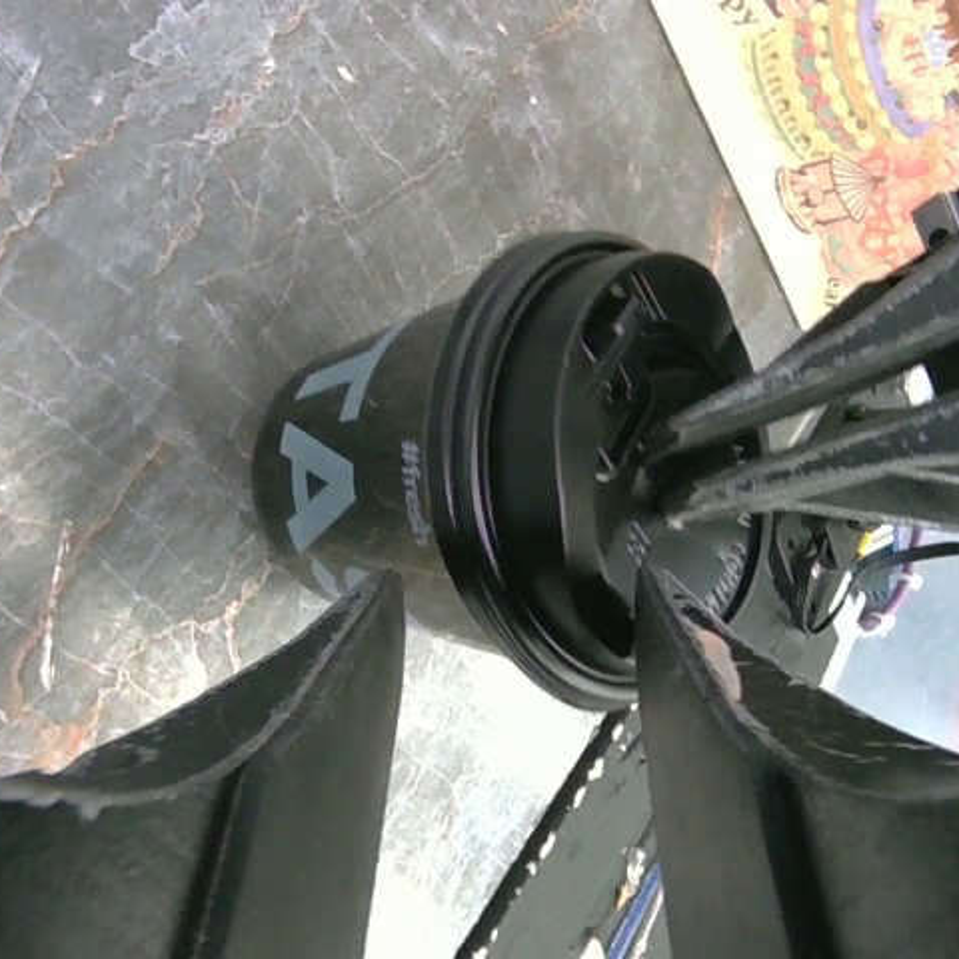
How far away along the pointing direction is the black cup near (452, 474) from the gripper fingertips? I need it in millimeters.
7

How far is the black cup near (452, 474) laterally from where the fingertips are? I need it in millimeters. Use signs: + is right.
-10

